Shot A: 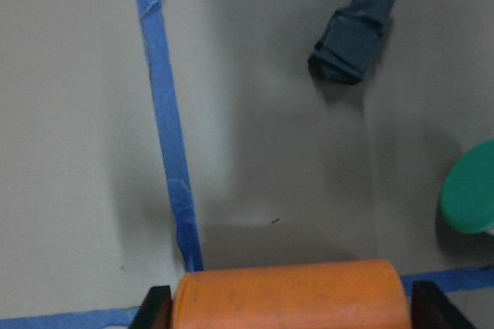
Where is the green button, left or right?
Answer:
right
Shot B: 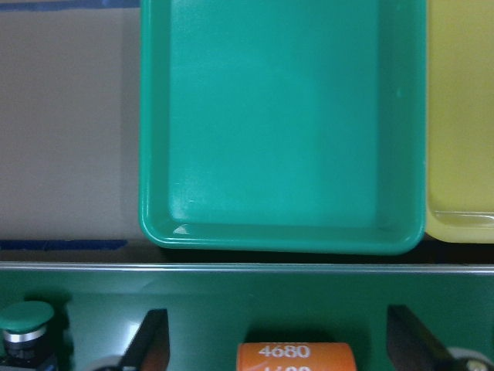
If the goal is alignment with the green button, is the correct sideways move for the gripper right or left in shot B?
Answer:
left
